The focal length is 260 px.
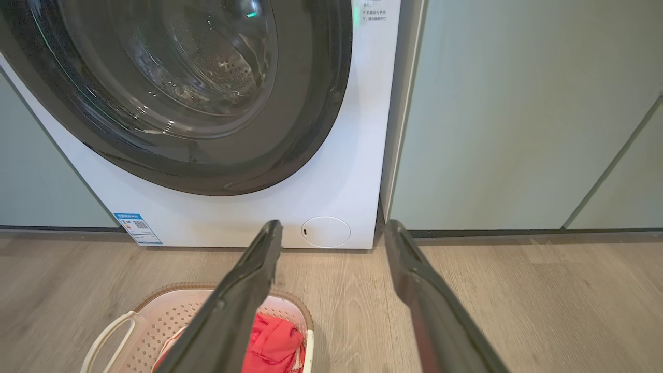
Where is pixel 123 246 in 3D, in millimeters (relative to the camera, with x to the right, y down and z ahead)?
(-569, 171, 686)

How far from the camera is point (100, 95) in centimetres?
39.0

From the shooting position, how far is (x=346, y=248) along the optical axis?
61.7 centimetres

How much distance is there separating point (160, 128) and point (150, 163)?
2.51 inches

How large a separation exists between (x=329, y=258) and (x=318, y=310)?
12.5 cm

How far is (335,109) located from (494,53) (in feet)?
0.778

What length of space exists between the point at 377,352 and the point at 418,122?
424 mm

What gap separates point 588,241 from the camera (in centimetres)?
63.8

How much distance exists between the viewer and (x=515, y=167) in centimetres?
47.3

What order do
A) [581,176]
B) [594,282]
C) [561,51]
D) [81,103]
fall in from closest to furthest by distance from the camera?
[561,51]
[81,103]
[581,176]
[594,282]

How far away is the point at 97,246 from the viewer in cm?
68.9

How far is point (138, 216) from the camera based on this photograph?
57.0cm

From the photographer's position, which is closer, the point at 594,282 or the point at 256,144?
the point at 256,144

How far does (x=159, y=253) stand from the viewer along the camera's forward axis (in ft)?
2.167

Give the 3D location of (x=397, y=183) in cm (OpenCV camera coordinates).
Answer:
(13.1, -0.3, 49.7)

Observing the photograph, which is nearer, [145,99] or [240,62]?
[240,62]

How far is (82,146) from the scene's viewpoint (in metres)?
0.448

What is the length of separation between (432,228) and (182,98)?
0.559 meters

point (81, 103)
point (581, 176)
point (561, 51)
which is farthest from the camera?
point (581, 176)

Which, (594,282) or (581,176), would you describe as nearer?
(581,176)

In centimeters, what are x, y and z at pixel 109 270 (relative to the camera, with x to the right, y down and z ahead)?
(-56.0, 21.8, 62.8)

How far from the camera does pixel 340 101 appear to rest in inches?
13.53

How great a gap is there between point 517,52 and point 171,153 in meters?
0.559
